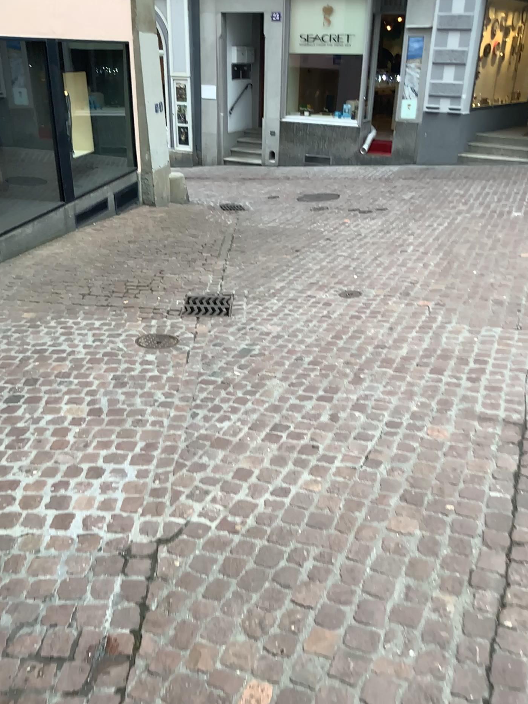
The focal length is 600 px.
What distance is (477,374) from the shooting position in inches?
134

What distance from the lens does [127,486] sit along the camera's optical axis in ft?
8.36

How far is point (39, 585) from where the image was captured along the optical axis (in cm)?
204

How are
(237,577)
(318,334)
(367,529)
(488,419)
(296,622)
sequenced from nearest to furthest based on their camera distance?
(296,622) < (237,577) < (367,529) < (488,419) < (318,334)

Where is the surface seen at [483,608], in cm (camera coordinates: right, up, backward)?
(68, -80, -188)

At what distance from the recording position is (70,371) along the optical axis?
3.55m

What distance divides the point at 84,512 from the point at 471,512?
1.50 metres

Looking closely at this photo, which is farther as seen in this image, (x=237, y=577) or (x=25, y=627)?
(x=237, y=577)

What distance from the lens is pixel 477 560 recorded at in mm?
2075

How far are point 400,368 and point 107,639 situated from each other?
2.26 m

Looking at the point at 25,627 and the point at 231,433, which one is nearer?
the point at 25,627

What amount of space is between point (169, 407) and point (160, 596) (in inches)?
50.9

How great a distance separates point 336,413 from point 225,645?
4.82 ft

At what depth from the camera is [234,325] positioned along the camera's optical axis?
4325mm

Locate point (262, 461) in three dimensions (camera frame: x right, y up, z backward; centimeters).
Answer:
(-1, -49, -270)

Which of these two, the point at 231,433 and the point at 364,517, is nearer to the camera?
the point at 364,517

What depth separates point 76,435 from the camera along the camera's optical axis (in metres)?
2.90

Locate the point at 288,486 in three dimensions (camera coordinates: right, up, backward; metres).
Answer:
(0.10, -0.56, -2.52)

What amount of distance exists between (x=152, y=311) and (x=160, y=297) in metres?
0.33

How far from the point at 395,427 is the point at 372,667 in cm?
136

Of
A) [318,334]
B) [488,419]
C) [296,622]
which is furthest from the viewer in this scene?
[318,334]

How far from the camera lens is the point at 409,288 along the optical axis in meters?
4.92

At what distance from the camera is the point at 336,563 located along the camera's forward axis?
6.88 ft
